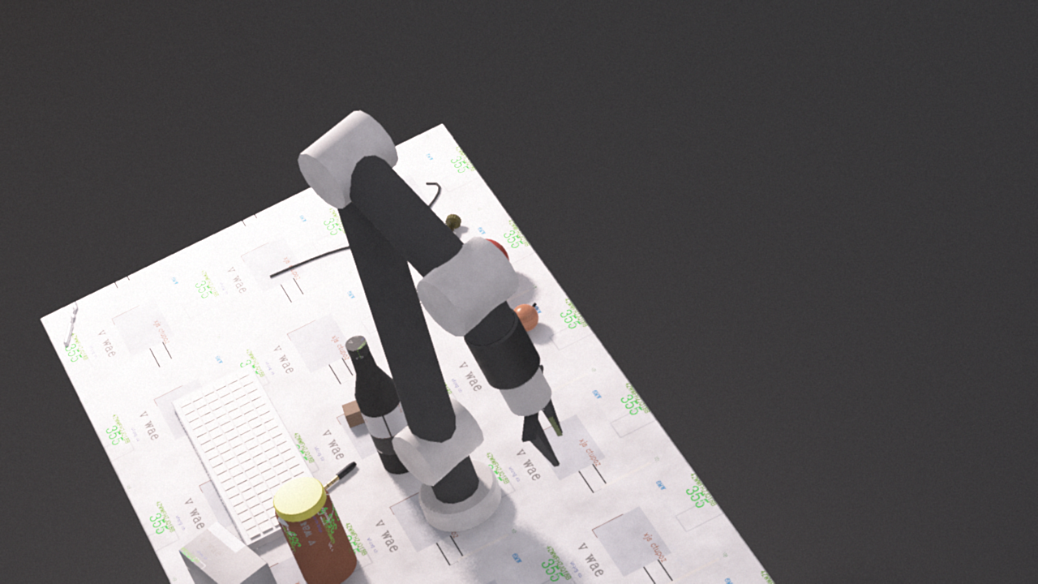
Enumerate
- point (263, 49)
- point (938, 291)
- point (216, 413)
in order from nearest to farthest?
point (216, 413), point (938, 291), point (263, 49)

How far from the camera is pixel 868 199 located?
20.306 ft

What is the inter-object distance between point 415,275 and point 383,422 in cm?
43.1

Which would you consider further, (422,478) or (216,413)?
(216,413)

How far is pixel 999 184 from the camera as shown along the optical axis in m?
6.123

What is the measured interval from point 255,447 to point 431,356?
0.498 metres

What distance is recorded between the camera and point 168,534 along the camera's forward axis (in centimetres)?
469.2

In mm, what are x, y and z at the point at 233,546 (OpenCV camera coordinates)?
(-390, 348, 4523)

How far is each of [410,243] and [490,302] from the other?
4.92 inches

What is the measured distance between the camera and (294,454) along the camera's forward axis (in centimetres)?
472.3

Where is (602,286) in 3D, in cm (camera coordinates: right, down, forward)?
(15.7, -1.0, 620.8)

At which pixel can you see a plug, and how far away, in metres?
[341, 474], 4.675 metres

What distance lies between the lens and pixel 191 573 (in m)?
4.565

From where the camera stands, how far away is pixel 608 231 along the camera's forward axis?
6.321 meters

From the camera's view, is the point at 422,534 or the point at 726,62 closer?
the point at 422,534

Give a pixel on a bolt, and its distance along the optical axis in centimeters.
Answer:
(453,221), 500.9 centimeters

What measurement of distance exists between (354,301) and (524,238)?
271 millimetres

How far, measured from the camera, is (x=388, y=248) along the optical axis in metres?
4.191

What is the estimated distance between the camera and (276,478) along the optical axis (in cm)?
469.7
